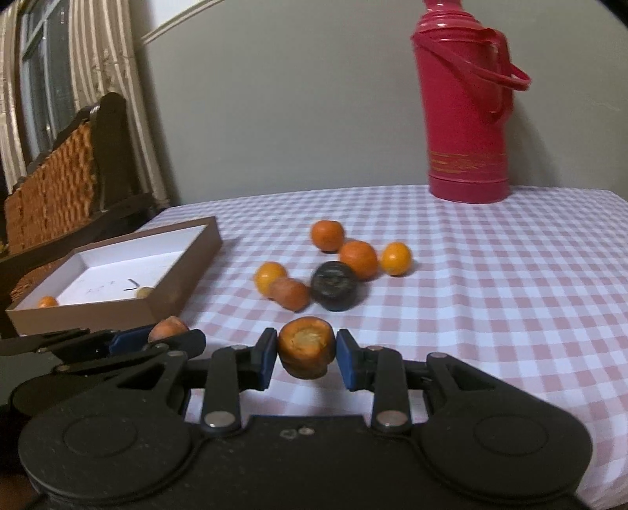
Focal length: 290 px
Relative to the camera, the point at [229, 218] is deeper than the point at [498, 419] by 19.3 inches.
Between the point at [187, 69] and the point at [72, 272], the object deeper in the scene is the point at [187, 69].
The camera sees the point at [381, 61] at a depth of 18.2 inches.
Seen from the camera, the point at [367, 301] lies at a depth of 9.7 inches.
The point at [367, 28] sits 17.1 inches from the camera.
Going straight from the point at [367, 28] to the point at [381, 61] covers 3.2 inches.
